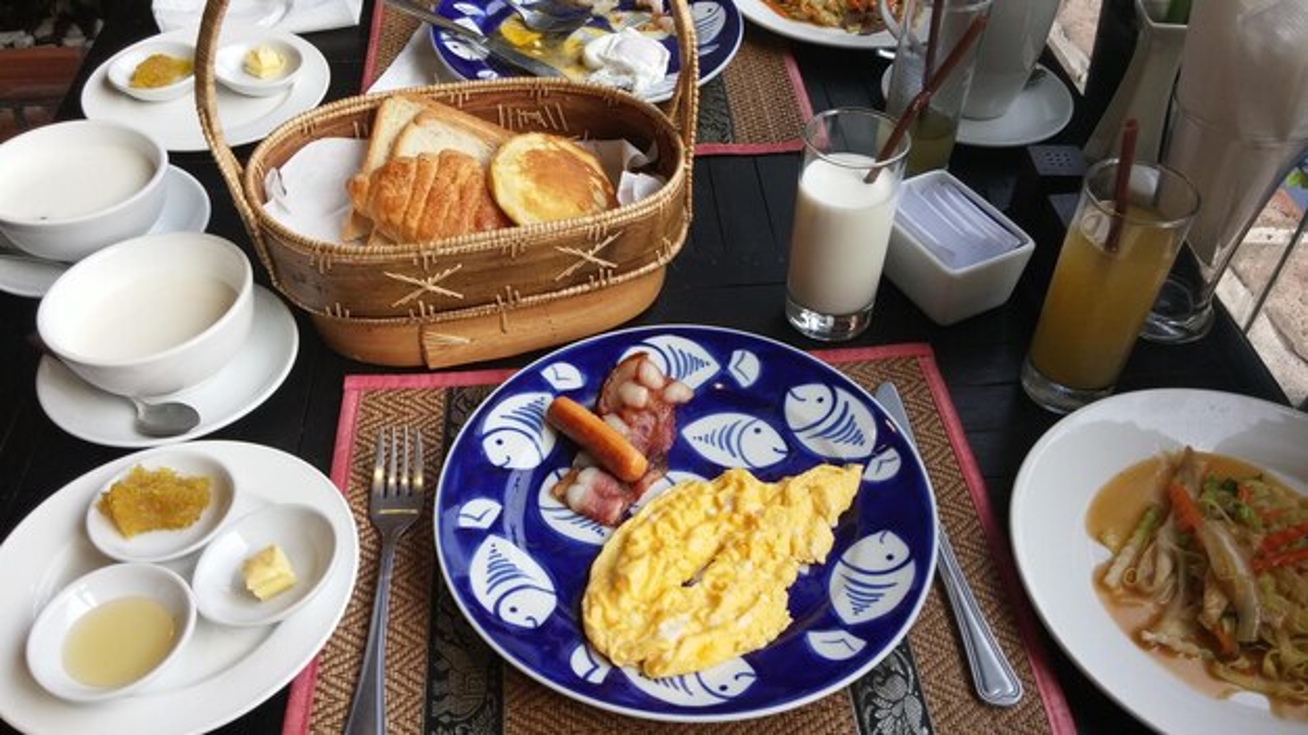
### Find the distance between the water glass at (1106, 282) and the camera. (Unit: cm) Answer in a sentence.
The image puts the water glass at (1106, 282) at a depth of 72.6 centimetres.

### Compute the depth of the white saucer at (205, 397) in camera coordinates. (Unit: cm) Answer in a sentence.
The estimated depth of the white saucer at (205, 397) from the camera is 75.1 centimetres.

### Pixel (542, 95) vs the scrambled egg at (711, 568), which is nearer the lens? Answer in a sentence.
When pixel (542, 95) and the scrambled egg at (711, 568) are compared by distance to the camera, the closer is the scrambled egg at (711, 568).

